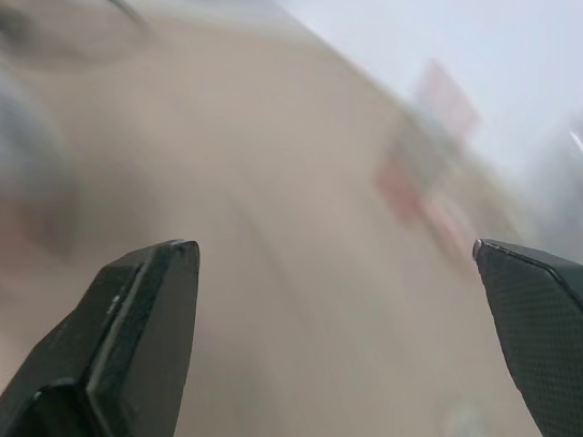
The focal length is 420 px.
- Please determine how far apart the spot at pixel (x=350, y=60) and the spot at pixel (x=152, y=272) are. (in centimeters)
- ~71.0 centimeters
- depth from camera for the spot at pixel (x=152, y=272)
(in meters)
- Around 0.073 meters.
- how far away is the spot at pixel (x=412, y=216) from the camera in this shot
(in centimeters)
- It's roughly 41.2 centimeters from the lens.
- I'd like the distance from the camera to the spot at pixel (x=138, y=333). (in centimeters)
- Depth: 6.2 centimeters.
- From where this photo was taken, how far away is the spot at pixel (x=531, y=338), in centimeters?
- Estimated at 7.9 centimeters.
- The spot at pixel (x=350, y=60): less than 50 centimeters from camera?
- no
